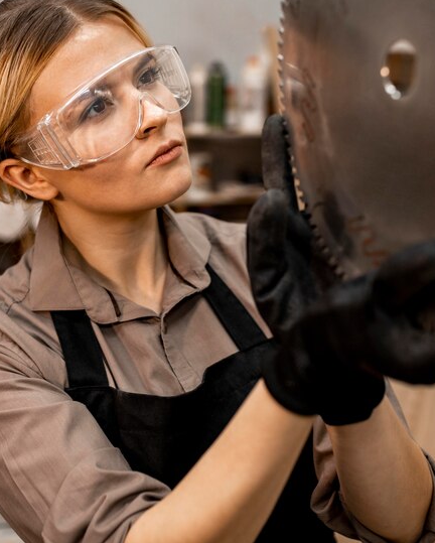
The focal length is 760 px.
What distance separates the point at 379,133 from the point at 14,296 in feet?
2.52

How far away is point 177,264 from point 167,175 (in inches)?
8.5

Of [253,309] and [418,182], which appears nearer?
[418,182]

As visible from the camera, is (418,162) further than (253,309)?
No

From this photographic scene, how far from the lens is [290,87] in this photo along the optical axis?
92 cm

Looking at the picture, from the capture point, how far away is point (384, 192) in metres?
0.82

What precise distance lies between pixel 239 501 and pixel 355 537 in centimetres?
43

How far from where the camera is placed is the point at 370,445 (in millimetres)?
1092

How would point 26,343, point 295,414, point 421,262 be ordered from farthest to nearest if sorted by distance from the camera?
point 26,343 > point 295,414 > point 421,262

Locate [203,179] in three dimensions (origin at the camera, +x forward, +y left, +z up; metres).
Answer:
(4.02, 0.07, 0.49)

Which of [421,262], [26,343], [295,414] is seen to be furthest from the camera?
[26,343]

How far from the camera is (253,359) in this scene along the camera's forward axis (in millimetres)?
1344

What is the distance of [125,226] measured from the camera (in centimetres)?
136

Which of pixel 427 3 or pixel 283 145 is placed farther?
pixel 283 145

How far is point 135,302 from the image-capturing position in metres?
1.36

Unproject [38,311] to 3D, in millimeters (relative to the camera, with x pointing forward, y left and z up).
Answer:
(1308, 307, -69)

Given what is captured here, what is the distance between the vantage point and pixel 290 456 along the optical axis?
923 mm

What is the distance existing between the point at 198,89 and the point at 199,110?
0.11 meters

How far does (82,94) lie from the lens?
1.22 m

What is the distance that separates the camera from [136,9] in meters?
3.86

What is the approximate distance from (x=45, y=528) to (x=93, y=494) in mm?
85

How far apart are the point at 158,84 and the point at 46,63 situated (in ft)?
0.63

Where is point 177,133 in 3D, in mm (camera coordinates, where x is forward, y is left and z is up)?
(1289, 68, 235)
